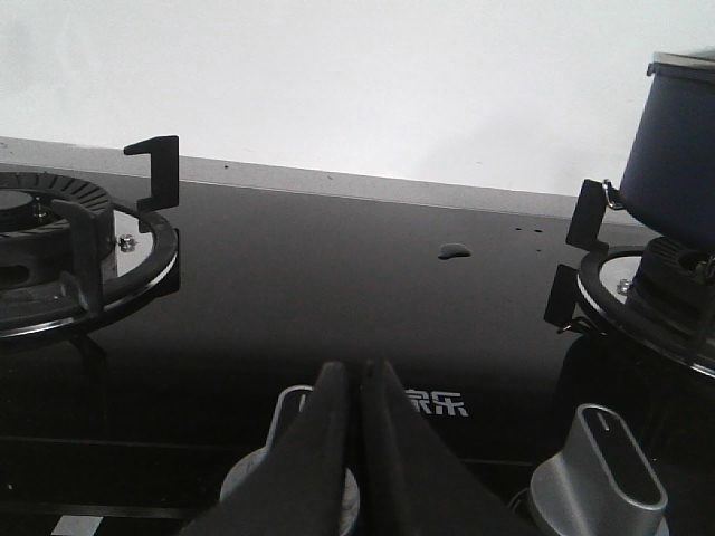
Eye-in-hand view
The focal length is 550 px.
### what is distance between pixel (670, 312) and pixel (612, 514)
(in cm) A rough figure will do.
Somewhere around 19 centimeters.

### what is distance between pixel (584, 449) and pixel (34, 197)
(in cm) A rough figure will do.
Somewhere around 31 centimeters.

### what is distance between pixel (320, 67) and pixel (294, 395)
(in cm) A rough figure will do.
Somewhere around 41 centimeters.

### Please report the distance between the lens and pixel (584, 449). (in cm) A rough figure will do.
Looks like 17 centimeters.

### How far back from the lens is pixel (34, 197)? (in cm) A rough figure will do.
Roughly 32 centimeters.

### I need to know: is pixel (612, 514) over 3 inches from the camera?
Yes

